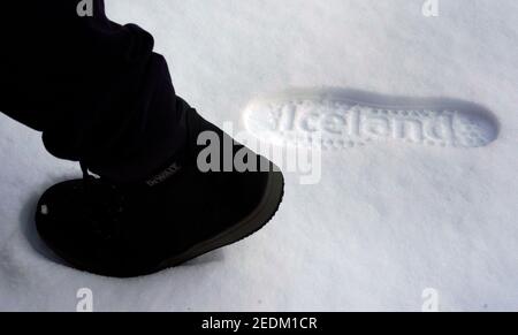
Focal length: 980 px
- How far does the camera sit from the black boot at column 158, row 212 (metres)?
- 1.121 metres
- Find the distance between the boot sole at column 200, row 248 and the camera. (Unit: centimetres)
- 114.4 centimetres
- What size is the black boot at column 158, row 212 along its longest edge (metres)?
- 0.286 metres
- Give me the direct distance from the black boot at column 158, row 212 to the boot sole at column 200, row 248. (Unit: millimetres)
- 68 millimetres
